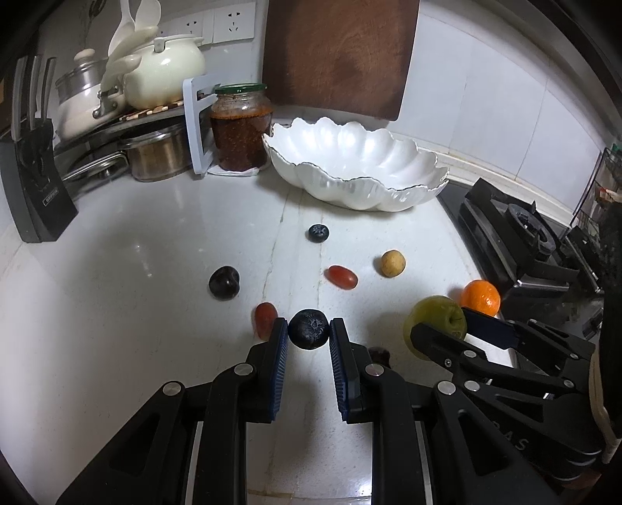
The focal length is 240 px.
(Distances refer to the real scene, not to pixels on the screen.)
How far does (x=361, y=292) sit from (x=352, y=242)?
0.069 metres

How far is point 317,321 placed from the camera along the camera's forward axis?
118 mm

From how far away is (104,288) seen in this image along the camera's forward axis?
19.0 cm

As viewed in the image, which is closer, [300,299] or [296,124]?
[300,299]

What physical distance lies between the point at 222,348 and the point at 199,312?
0.135 ft

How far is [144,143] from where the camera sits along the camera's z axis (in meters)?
0.278

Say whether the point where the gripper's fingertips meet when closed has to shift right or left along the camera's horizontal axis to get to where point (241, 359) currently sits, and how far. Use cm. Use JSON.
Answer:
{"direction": "left", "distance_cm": 4.9}

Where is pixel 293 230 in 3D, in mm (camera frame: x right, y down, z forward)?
(-16, -38, 270)

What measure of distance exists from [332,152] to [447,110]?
283mm

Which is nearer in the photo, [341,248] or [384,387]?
[384,387]

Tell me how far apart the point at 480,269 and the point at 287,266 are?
243 millimetres

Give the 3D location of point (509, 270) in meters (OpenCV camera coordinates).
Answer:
(0.277, 0.009, 0.240)

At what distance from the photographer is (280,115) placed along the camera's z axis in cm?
42.5

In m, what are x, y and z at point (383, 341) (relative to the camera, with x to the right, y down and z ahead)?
(0.063, 0.064, 0.183)

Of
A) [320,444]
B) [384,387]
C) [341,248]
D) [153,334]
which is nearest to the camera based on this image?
[384,387]

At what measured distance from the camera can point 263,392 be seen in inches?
2.69

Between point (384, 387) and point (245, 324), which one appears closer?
point (384, 387)

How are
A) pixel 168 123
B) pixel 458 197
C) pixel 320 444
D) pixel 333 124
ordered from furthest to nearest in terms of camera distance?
1. pixel 333 124
2. pixel 458 197
3. pixel 168 123
4. pixel 320 444

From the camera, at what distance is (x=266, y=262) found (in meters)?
0.234

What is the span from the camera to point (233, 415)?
0.176 feet

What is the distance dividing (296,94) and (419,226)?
32.3 centimetres

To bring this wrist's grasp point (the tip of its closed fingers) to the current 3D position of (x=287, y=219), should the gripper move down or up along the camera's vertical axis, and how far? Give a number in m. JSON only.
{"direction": "up", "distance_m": 0.088}

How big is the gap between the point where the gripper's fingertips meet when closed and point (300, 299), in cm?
7.7

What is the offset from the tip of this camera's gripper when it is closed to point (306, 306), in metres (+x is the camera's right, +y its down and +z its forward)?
(-0.001, 0.002, 0.072)

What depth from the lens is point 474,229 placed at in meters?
0.306

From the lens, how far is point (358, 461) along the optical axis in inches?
4.58

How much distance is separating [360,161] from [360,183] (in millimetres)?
219
